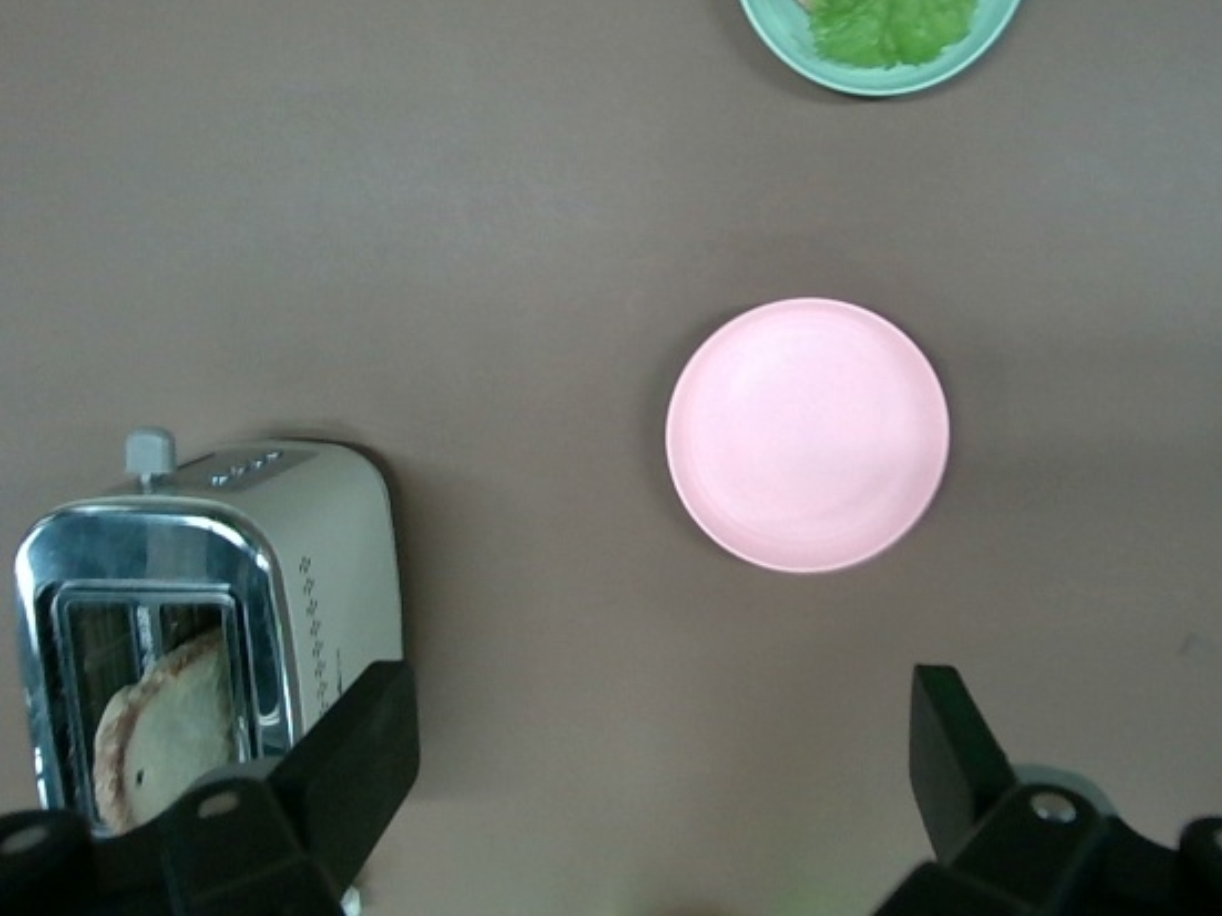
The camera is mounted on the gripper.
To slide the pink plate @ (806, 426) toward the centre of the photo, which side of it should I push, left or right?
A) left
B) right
B) right
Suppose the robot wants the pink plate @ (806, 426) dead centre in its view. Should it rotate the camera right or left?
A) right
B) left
A) right
